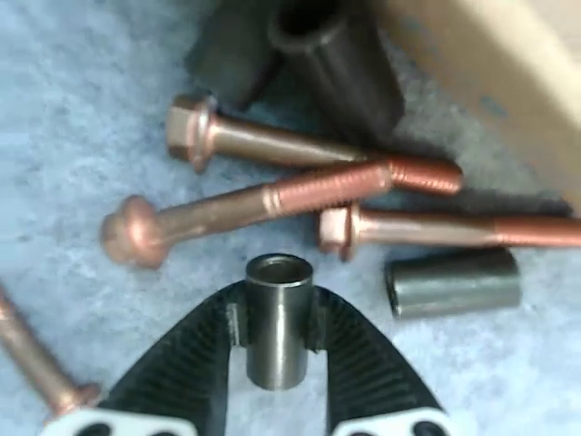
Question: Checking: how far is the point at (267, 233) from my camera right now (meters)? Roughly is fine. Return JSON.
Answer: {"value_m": 0.12}

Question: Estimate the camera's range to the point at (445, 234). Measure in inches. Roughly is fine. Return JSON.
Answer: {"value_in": 5}

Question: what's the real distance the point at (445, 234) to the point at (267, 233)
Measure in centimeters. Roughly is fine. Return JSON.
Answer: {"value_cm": 5}

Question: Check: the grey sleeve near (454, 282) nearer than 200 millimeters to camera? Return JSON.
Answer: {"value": true}

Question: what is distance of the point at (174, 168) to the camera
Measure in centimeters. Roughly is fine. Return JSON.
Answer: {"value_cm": 11}

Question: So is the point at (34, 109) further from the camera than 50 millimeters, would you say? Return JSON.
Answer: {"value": true}

